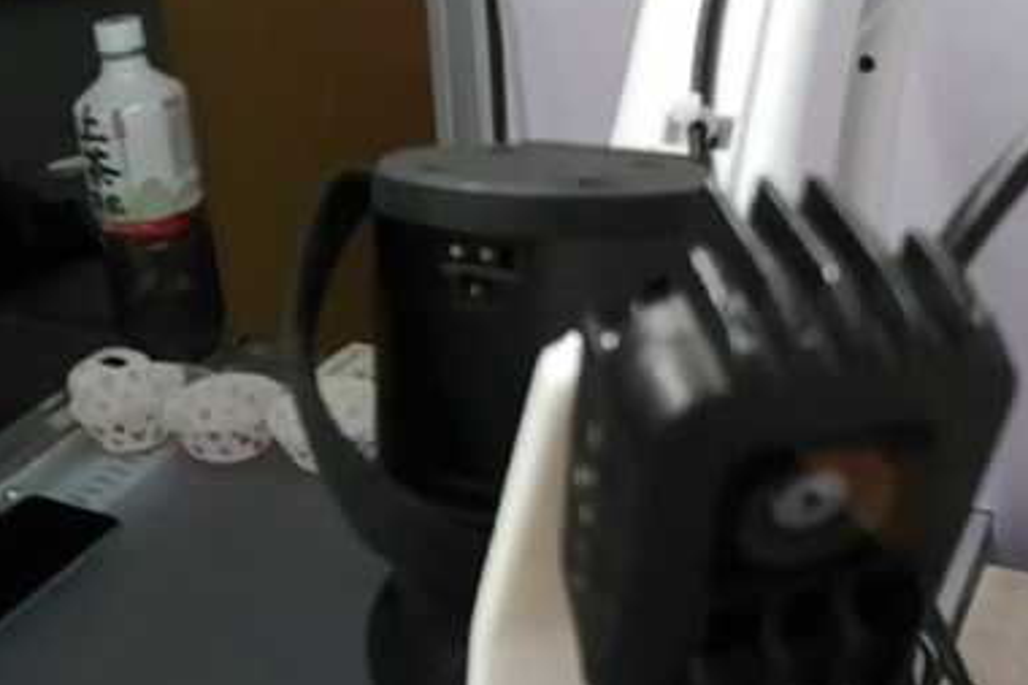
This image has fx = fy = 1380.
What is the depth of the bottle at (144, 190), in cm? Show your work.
Real size ≈ 7.2 cm
Opposite edges: (90, 200), (199, 180)
Size in pixels = sqrt((199 - 90)^2 + (200 - 180)^2) = 111 px
Depth = focal length * real size / size in pixels = 1380 * 7.2 / 111 = 89.5 cm
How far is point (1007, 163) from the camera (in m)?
0.147
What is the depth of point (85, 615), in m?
0.668
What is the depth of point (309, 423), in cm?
20.5
